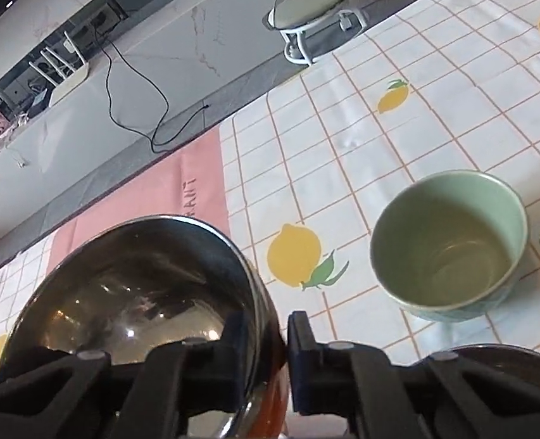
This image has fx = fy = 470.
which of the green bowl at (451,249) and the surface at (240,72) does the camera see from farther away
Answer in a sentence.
My answer is the surface at (240,72).

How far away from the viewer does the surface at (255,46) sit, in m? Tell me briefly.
1.45 metres, roughly.

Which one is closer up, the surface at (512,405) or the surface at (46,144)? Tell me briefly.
Should be the surface at (512,405).

